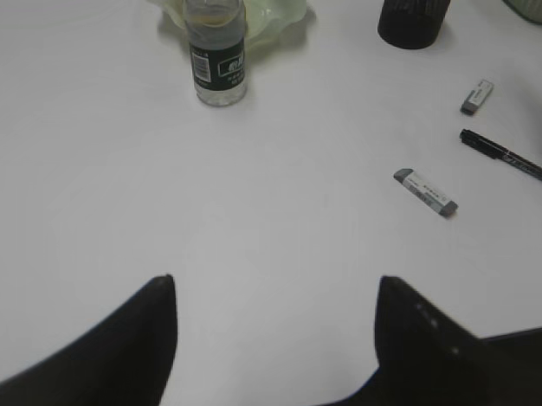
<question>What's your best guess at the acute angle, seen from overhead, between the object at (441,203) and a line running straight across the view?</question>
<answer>roughly 51 degrees</answer>
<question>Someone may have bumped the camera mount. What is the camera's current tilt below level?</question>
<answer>roughly 56 degrees</answer>
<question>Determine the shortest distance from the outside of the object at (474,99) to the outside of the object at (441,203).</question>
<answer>roughly 4.7 inches</answer>
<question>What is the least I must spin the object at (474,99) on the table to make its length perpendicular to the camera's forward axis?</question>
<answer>roughly 50 degrees</answer>
